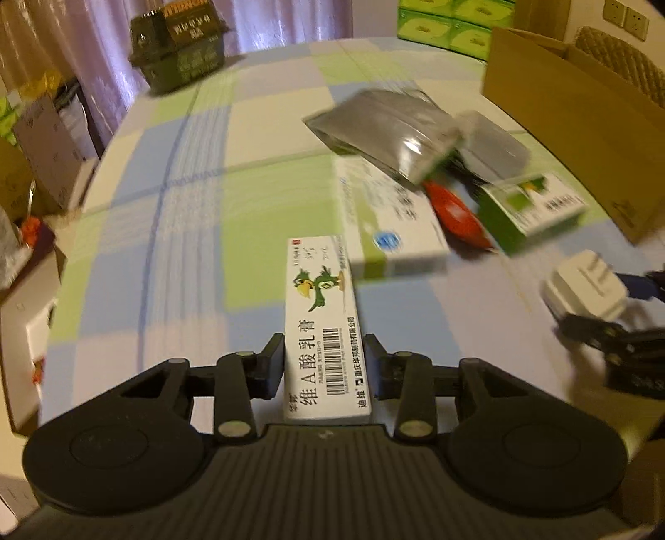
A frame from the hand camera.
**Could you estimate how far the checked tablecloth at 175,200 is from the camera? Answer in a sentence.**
From where the picture was taken, the checked tablecloth at 175,200 is about 0.287 metres away.

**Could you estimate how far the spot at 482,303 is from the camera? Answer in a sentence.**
From where the picture was taken, the spot at 482,303 is about 0.204 metres away.

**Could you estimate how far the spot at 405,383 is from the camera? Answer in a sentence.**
From where the picture was taken, the spot at 405,383 is about 0.083 metres away.

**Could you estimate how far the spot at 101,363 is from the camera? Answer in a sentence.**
From where the picture was taken, the spot at 101,363 is about 0.186 metres away.

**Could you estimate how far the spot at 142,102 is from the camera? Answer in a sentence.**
From where the picture was taken, the spot at 142,102 is about 0.457 metres away.

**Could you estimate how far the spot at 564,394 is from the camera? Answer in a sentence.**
From where the picture was taken, the spot at 564,394 is about 0.156 metres away.

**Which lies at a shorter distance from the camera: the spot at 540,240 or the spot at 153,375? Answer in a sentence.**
Of the spot at 540,240 and the spot at 153,375, the lower depth value goes to the spot at 153,375.

